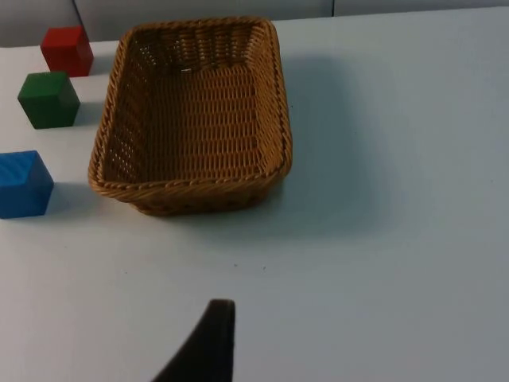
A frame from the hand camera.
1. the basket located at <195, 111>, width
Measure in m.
It measures about 0.200 m.
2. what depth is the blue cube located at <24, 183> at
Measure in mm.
It's about 486 mm away.
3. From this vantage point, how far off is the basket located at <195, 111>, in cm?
Somewhere near 61.4 cm.
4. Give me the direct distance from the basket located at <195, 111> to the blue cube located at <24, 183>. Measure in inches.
8.8 in
